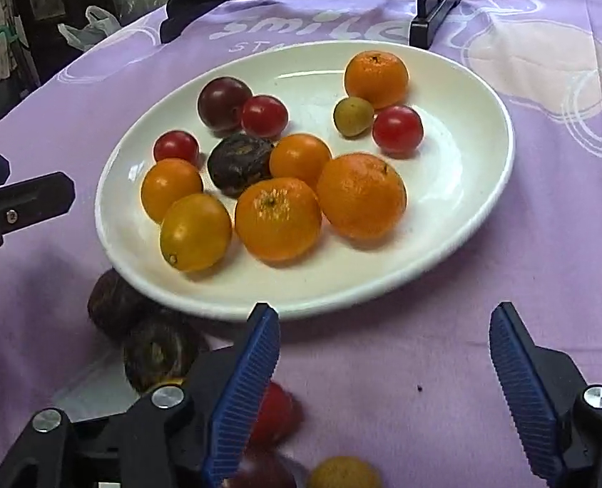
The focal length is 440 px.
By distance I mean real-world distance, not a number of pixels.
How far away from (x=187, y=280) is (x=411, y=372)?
4.72 inches

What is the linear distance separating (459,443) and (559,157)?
0.612 ft

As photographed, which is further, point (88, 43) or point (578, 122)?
point (88, 43)

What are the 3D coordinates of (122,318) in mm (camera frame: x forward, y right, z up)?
(210, -92, -39)

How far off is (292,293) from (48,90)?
46.3cm

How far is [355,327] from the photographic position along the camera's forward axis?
0.199 meters

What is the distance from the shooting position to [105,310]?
8.41 inches

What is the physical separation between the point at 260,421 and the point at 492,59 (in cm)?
32.7

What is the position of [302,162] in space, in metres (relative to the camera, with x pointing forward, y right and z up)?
(0.229, 0.000, 0.043)

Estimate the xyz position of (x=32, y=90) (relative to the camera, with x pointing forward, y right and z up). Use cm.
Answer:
(163.1, -125.0, 63.4)

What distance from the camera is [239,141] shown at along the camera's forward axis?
26.0 cm

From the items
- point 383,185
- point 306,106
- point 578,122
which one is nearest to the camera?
point 383,185

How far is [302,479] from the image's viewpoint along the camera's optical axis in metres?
0.158

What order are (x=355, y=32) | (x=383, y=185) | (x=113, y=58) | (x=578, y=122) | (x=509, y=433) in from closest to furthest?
1. (x=509, y=433)
2. (x=383, y=185)
3. (x=578, y=122)
4. (x=355, y=32)
5. (x=113, y=58)

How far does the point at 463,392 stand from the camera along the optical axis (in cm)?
16.6

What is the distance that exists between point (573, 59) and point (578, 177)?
0.151 metres

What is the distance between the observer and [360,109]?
0.267 meters

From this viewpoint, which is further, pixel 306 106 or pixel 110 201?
pixel 306 106

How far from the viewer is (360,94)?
0.284 metres

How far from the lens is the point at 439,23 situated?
388 mm

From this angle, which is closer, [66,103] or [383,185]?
[383,185]

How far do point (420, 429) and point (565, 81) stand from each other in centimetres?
28.2

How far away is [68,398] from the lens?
0.202m
